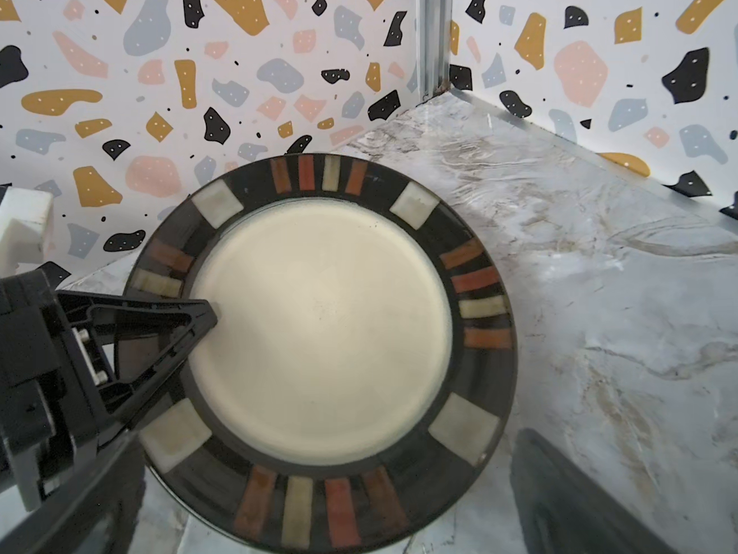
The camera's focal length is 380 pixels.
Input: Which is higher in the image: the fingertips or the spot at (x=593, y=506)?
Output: the fingertips
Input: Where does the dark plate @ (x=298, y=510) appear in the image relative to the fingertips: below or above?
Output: below
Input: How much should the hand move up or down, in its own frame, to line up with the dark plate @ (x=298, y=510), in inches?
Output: 4 down
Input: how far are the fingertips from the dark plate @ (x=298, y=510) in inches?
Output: 4
